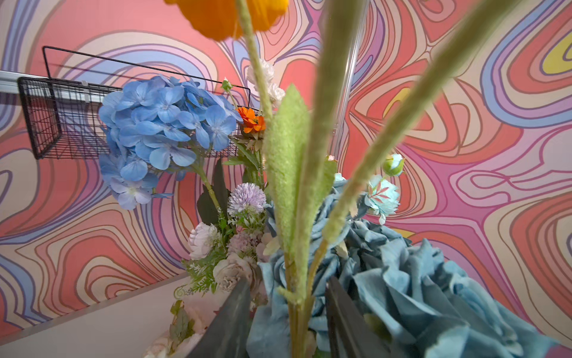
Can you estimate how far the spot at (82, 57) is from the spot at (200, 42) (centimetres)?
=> 22.4 cm.
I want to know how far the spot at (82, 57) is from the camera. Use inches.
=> 14.7 in.
